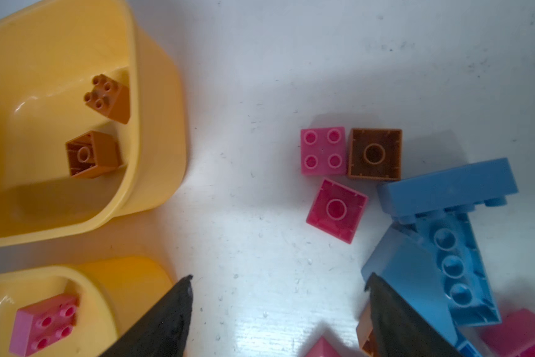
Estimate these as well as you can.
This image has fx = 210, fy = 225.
Which way, left or right, is the correct direction to pan the camera to centre the blue bricks?
a) left
b) right
b) right
If the photo is rotated 90 degrees clockwise, which ends up farther left: the blue bricks or the upturned pink brick at (336, 210)?
a) the blue bricks
b) the upturned pink brick
a) the blue bricks
If this photo were printed across a two-page spread, which page would the blue bricks be on, left or right?
a) right
b) left
a) right
If each half of the frame held a separate inventory, which half's inventory, right or left, would contain the upturned brown brick at (374, 153)?
a) right
b) left
a) right
